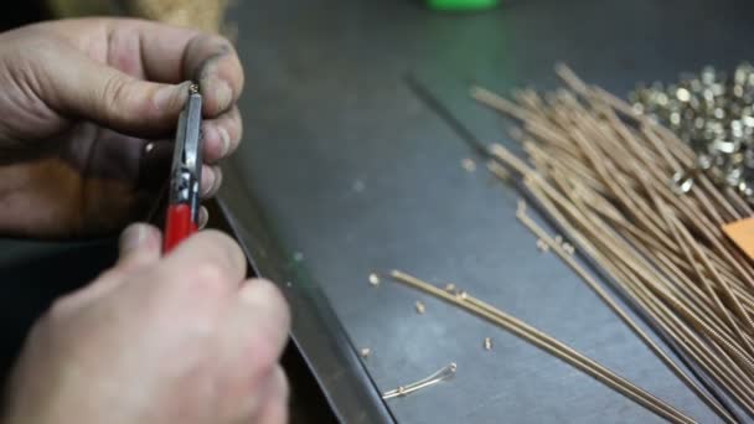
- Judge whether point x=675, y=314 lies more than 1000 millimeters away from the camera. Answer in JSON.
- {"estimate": false}
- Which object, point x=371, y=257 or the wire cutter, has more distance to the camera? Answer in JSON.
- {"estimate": "point x=371, y=257"}
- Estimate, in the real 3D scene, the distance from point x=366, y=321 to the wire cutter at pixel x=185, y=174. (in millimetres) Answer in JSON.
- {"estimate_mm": 144}
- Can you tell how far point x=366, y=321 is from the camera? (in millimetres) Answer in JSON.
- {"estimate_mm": 601}
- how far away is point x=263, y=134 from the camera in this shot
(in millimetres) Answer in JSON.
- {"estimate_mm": 751}
